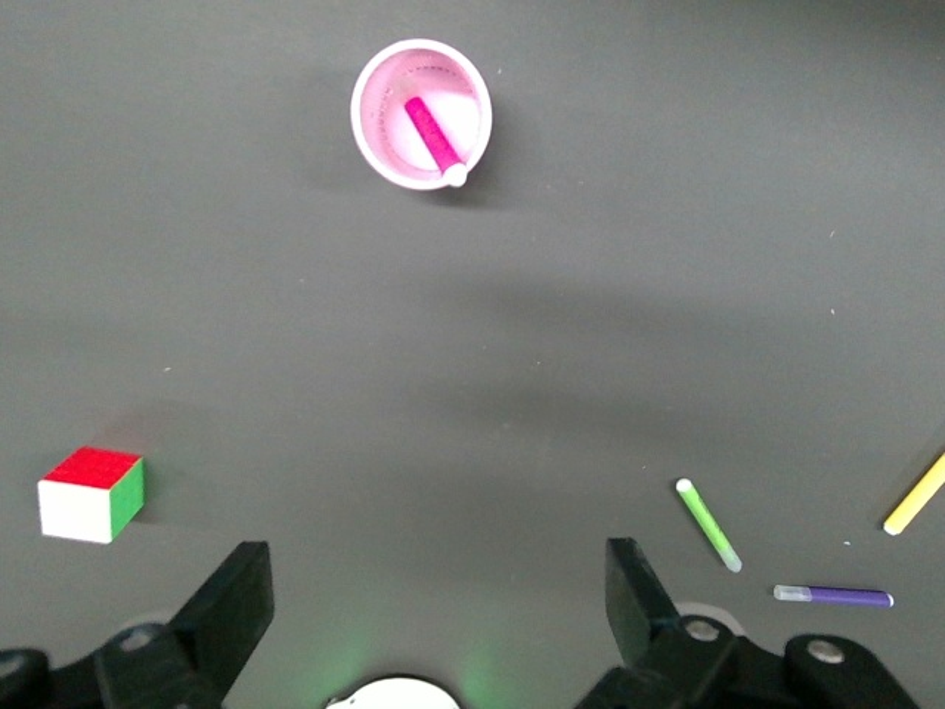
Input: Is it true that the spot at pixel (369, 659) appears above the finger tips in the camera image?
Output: no
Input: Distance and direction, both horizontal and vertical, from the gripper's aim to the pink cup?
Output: 1.0 inches to the left and 10.0 inches up
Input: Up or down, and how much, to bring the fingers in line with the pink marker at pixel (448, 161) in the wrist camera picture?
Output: 7.0 inches up
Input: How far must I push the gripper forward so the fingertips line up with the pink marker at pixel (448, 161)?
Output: 9.4 inches
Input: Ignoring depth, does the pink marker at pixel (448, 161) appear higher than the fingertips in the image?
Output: yes
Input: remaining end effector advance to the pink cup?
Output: 11.1 inches
